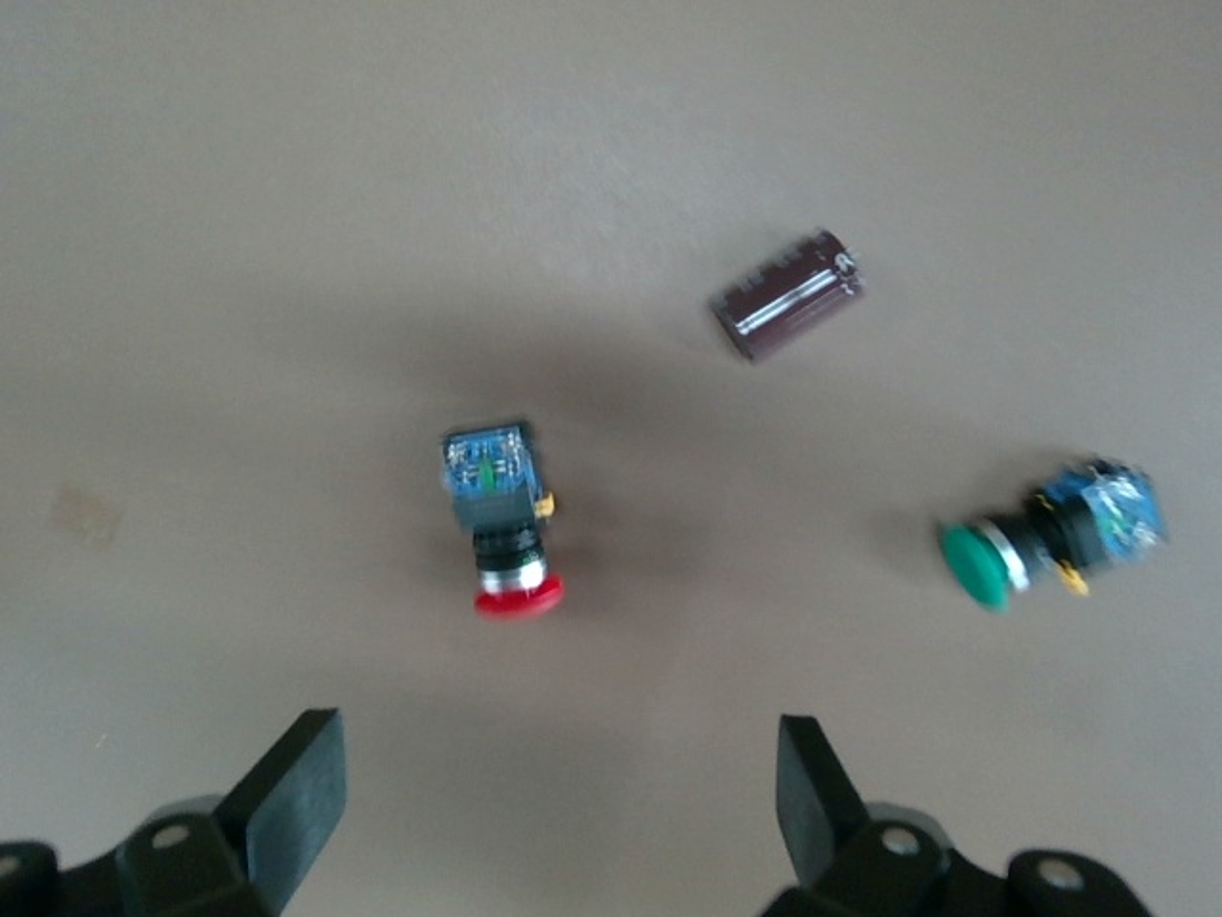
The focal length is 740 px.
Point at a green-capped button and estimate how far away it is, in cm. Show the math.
Pixel: (1041, 541)
Edge pixels: (1034, 491), (1079, 592)
Size in pixels = sqrt((1079 - 1034)^2 + (592 - 491)^2) = 111 px
True size ≈ 4.6 cm
Depth = focal length * true size / size in pixels = 740 * 4.6 / 111 = 30.7 cm
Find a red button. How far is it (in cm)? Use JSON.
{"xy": [501, 526], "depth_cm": 29.9}
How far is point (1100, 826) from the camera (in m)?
0.36
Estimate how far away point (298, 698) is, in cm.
35.0
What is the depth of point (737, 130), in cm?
28.6
